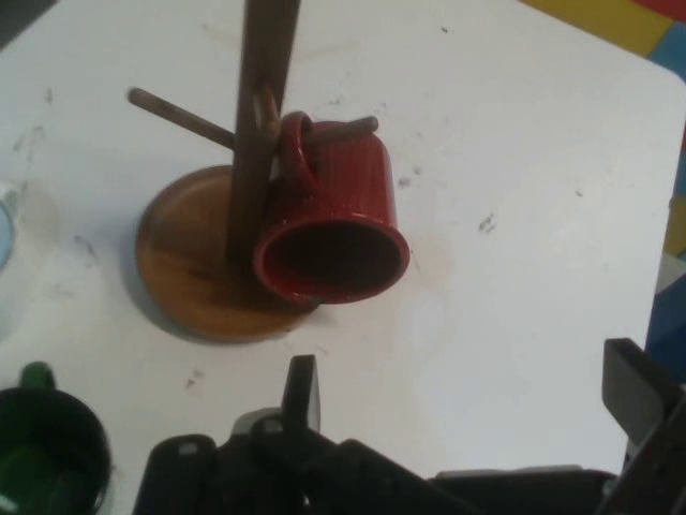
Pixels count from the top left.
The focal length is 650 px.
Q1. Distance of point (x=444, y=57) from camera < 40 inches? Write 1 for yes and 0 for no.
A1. 1

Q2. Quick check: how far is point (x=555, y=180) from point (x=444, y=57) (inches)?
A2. 6.7 inches.

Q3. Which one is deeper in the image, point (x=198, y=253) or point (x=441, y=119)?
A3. Point (x=441, y=119).

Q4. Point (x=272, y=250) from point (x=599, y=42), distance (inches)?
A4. 19.3 inches.

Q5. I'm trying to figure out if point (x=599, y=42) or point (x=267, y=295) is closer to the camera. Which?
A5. Point (x=267, y=295).

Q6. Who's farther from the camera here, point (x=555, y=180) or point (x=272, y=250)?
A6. Point (x=555, y=180).

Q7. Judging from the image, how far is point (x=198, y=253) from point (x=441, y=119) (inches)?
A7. 10.6 inches.

